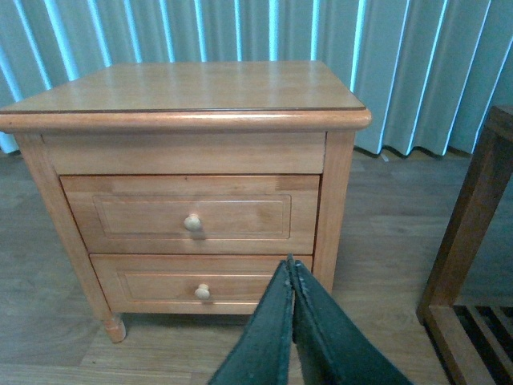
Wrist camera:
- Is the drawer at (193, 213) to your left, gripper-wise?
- Yes.
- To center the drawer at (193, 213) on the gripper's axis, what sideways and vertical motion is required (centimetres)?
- 10.5 cm left, then 19.3 cm down.
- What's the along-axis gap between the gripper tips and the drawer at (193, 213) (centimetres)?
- Roughly 32.6 cm.
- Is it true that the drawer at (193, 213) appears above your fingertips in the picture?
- Yes.
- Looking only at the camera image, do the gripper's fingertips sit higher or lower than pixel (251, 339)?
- Higher.
